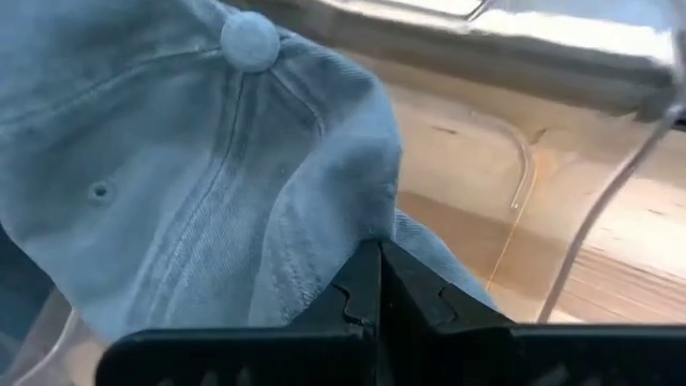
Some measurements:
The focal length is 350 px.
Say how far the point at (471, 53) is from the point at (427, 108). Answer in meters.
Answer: 0.037 m.
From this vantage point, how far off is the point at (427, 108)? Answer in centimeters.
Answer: 20.0 cm.
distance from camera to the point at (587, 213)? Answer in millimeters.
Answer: 167 mm.
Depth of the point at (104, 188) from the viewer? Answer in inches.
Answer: 6.0 in.
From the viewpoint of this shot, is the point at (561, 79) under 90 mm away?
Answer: No.
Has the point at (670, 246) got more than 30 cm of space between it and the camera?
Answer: No.
